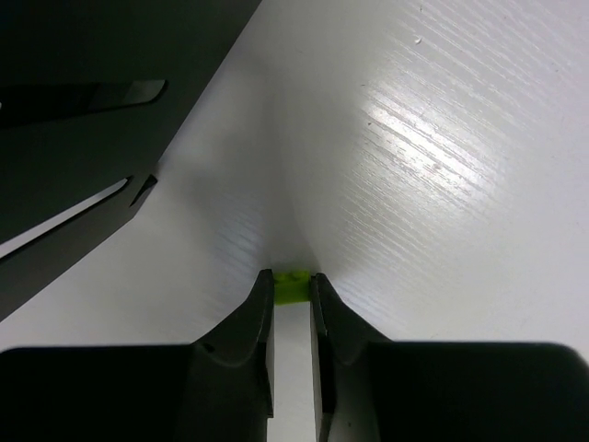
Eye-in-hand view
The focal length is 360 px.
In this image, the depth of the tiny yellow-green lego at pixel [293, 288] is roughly 14.5 centimeters.
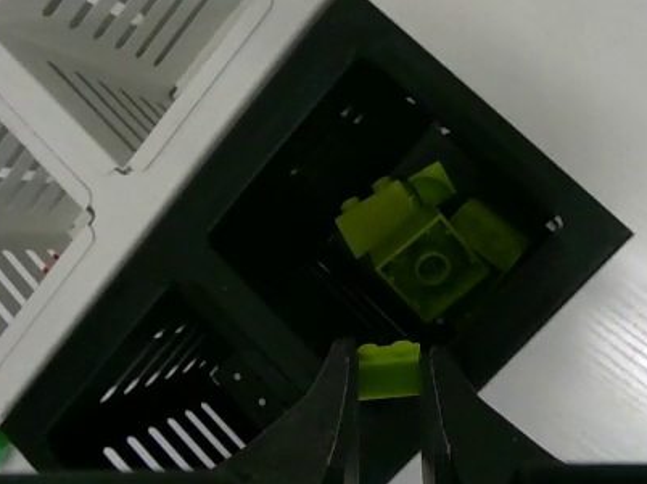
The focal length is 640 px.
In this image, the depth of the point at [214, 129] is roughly 19.9 centimeters.
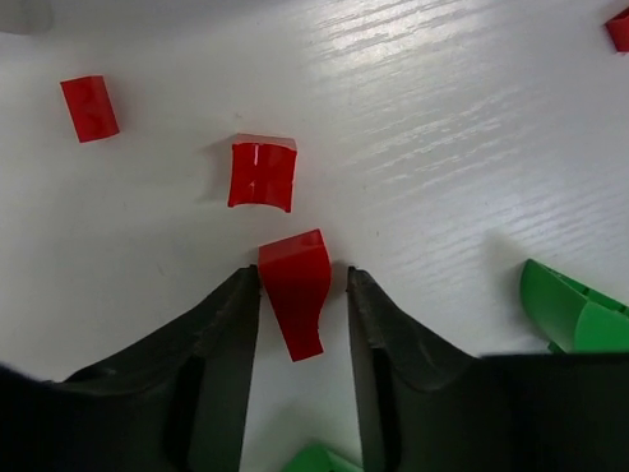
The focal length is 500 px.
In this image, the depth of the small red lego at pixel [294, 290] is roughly 14.3 centimeters.
